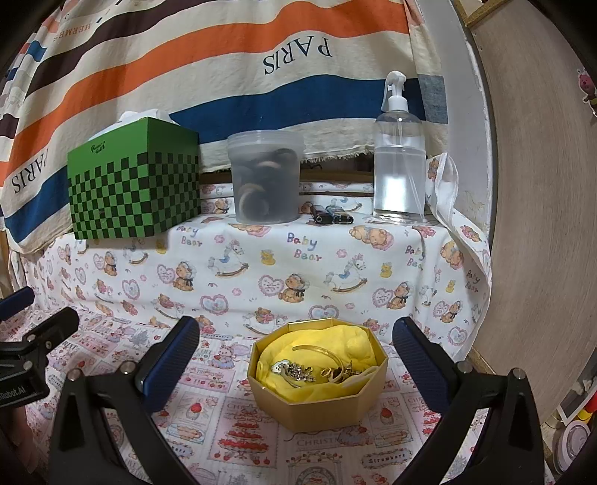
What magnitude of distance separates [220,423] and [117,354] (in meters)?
0.172

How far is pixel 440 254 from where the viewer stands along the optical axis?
22.9 cm

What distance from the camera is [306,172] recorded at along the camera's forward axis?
0.357m

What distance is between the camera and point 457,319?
0.263 meters

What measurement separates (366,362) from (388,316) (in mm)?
88

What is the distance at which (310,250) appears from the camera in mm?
233

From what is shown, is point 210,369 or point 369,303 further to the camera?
point 369,303

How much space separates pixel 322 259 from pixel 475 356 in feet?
0.873

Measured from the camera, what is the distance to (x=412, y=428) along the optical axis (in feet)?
0.450

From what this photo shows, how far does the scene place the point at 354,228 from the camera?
23.4 centimetres

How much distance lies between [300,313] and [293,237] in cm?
9.4

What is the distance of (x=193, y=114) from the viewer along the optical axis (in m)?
0.274

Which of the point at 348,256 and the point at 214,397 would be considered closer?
the point at 214,397

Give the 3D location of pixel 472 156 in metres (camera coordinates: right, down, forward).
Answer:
(0.257, -0.140, 0.240)

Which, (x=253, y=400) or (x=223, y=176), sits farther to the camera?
(x=223, y=176)

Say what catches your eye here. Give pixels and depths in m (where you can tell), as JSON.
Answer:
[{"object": "green checkered tissue box", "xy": [134, 179], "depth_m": 0.191}, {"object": "bear-print cloth", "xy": [299, 261], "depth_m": 0.238}, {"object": "clear spray bottle", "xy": [399, 157]}, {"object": "gold eight-sided box", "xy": [317, 392], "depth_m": 0.145}, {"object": "striped cloth", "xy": [224, 67], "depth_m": 0.243}, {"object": "lidded plastic tub", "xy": [265, 175], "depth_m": 0.235}]

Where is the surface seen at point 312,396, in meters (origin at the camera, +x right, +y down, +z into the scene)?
(0.012, 0.105, 0.142)

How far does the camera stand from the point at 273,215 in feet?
0.825
